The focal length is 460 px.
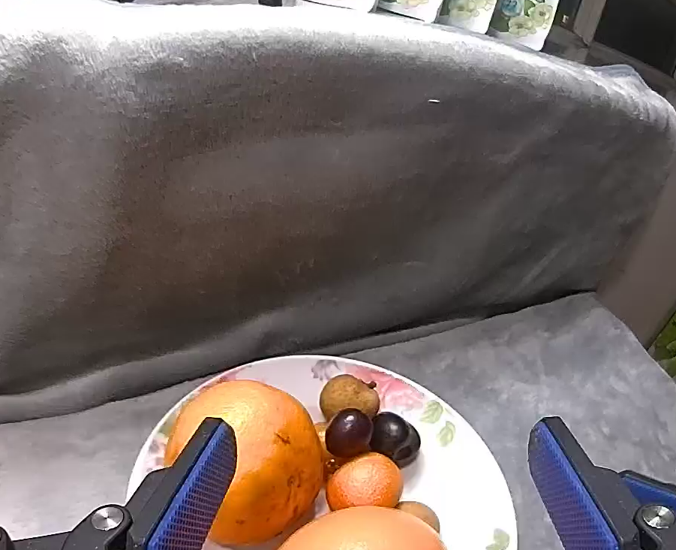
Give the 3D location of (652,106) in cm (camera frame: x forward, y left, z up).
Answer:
(28.6, -24.4, 13.9)

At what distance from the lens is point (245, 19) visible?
0.175 metres

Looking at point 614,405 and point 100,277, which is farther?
point 614,405

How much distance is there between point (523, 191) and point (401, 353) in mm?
135

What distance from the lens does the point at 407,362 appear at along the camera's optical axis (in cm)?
29.8

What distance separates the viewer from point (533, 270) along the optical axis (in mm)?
338

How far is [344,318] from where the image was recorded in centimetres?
29.5

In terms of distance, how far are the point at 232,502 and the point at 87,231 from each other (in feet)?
0.408

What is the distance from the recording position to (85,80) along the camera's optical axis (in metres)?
0.145

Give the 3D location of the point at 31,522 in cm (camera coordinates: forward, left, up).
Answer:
(17.0, 15.9, -12.0)

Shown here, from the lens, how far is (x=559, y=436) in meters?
0.095

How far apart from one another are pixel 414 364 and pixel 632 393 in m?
0.180

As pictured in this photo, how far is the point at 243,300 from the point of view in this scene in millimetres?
253

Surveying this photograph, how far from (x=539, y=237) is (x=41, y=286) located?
1.038 feet

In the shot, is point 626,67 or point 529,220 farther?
point 626,67

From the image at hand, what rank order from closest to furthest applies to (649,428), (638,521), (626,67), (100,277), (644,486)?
(638,521), (644,486), (100,277), (649,428), (626,67)

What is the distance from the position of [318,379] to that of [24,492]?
17.8 centimetres

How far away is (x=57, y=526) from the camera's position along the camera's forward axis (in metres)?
0.173

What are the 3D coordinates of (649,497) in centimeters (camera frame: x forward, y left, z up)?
(13.5, -12.1, -8.7)

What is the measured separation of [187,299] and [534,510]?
0.223 metres

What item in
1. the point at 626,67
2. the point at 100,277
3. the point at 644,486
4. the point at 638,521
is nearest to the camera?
the point at 638,521

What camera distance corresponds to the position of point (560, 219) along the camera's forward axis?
31.0 centimetres

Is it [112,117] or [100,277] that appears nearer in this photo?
[112,117]
